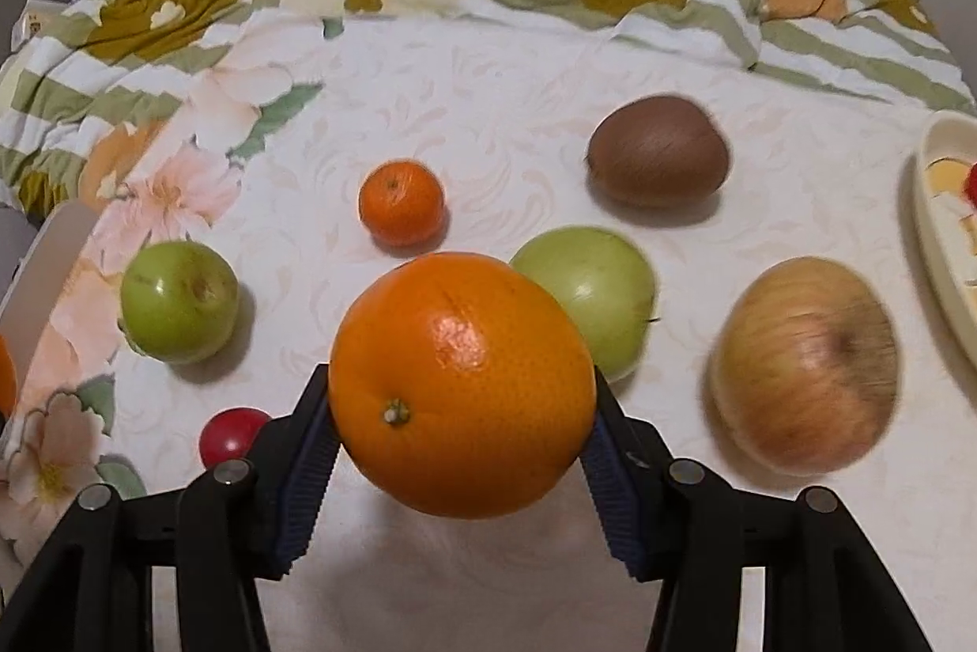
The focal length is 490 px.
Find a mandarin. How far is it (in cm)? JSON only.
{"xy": [400, 202], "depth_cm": 18.9}
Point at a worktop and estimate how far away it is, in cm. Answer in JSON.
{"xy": [494, 92], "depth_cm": 25.2}
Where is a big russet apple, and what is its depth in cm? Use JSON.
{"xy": [805, 364], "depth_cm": 10.5}
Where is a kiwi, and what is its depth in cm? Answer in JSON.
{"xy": [658, 163], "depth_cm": 17.8}
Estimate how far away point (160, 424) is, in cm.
17.8
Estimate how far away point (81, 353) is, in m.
0.200
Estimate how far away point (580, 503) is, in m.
0.147
